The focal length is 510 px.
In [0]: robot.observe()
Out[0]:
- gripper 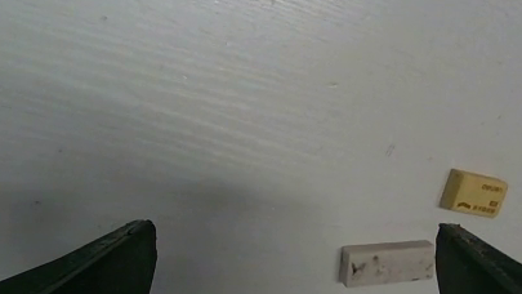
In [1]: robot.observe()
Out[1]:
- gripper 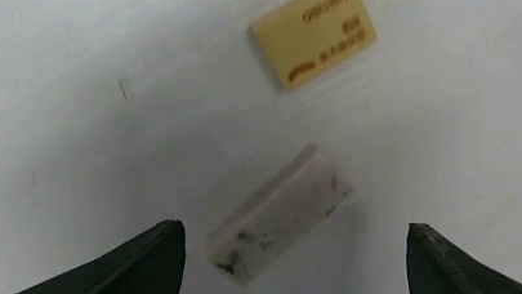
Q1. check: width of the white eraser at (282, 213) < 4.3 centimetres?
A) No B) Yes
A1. B) Yes

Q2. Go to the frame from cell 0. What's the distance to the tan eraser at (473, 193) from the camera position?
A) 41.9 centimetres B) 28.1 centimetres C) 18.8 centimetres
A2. B) 28.1 centimetres

